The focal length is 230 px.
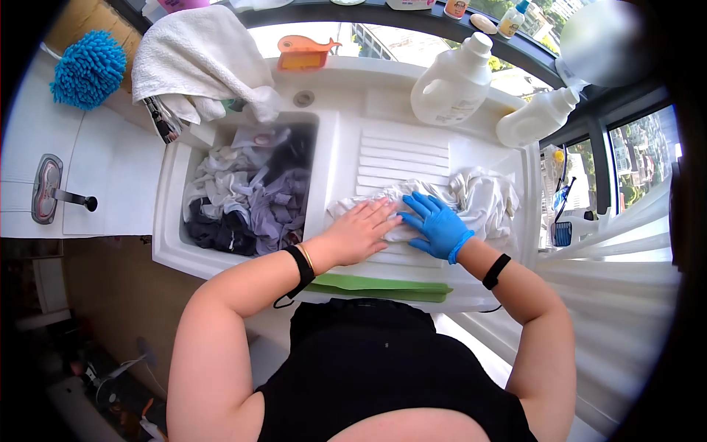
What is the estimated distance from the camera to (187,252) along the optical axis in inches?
22.17

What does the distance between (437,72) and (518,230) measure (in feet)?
1.58

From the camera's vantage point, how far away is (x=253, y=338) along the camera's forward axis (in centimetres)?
120.9

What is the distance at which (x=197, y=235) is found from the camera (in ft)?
1.97

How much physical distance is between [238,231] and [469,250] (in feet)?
1.97

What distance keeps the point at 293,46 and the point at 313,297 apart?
24.80 inches

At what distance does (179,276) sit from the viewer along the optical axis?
4.814 feet

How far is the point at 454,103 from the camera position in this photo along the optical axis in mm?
408

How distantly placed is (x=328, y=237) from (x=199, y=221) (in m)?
0.46

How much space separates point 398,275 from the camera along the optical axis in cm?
46.7

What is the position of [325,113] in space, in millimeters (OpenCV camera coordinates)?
(-41, -261, 543)

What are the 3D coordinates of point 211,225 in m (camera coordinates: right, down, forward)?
(-0.392, 0.033, 0.599)

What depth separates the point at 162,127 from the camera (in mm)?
275

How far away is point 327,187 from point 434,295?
367mm

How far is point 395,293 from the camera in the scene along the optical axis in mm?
482

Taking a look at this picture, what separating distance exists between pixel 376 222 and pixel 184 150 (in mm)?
643

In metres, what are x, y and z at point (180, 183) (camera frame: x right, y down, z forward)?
(-0.522, -0.101, 0.590)

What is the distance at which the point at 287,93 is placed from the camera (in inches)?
22.21
